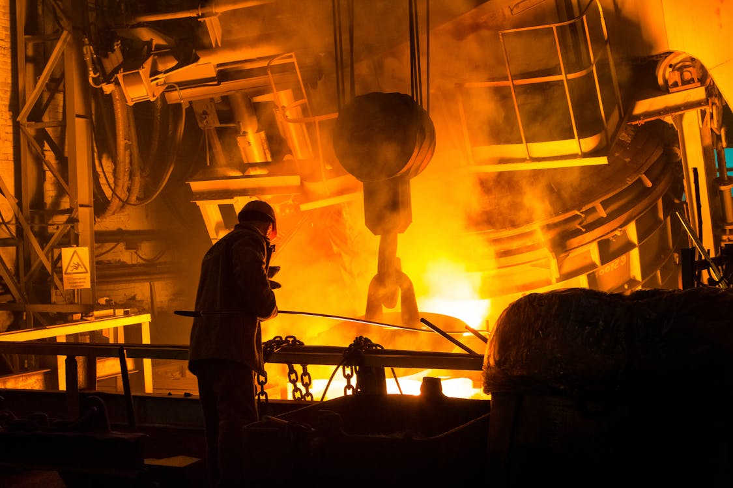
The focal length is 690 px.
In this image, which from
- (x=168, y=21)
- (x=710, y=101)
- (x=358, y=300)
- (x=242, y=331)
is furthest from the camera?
(x=168, y=21)

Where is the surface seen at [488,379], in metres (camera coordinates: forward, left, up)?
(1.99, -0.36, -0.39)

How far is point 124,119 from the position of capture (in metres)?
8.68

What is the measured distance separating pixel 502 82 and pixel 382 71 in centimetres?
113

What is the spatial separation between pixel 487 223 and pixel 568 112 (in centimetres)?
115

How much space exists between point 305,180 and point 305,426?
4236mm

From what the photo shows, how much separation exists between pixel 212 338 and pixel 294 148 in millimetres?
3243

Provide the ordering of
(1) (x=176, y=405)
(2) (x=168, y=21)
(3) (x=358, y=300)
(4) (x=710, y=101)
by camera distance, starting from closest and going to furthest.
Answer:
1. (1) (x=176, y=405)
2. (4) (x=710, y=101)
3. (3) (x=358, y=300)
4. (2) (x=168, y=21)

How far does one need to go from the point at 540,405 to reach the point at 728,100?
10.3 ft

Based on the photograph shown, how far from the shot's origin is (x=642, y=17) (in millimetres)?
6195

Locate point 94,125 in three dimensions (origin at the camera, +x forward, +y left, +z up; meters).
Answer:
(9.72, 3.85, 1.68)

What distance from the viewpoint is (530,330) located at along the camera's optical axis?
1.90 meters

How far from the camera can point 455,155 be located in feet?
19.1

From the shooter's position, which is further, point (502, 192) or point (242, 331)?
point (502, 192)

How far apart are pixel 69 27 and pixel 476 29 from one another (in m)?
5.30

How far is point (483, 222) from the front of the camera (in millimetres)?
5863

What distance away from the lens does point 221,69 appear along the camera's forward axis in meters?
6.56

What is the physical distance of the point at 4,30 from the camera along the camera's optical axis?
344 inches

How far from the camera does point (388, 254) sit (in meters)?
3.74

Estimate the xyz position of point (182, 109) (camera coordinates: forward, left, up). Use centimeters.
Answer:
(771, 207, 151)

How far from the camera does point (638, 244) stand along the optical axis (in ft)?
19.0

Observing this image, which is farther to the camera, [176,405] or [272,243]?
[272,243]

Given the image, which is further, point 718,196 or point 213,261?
point 718,196
